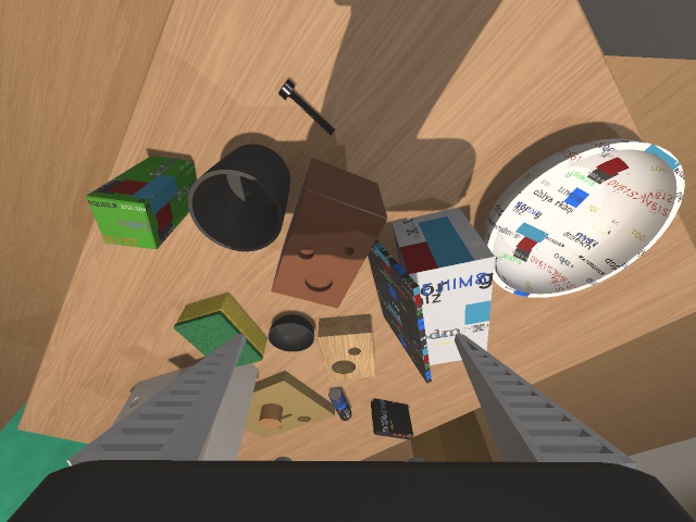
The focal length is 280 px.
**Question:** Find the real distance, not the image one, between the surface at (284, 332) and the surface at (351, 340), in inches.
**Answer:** 3.4

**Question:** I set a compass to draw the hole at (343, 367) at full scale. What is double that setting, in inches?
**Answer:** 1.2

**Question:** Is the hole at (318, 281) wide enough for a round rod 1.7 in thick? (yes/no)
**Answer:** No.

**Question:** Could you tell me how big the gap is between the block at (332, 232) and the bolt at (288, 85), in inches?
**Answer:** 0.9

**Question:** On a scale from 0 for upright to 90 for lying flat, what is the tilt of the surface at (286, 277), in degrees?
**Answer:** 90

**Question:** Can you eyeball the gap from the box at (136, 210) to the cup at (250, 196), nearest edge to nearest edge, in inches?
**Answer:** 0.8

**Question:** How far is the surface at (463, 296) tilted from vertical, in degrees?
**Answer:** 90

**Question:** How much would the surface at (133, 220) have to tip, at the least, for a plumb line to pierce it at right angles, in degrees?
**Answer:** 0

